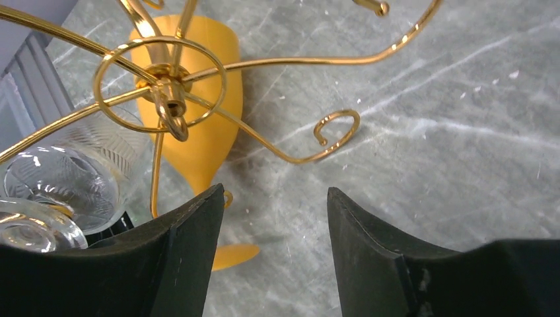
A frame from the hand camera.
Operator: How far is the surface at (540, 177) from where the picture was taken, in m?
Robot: Approx. 0.17 metres.
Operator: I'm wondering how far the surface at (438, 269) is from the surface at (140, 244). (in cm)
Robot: Approx. 7 centimetres.
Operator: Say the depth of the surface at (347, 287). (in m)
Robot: Approx. 0.10 metres.
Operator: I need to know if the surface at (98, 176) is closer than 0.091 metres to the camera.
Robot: No.
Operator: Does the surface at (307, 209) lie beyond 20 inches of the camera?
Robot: No.
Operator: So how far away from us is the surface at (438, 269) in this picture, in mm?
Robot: Approx. 43 millimetres.
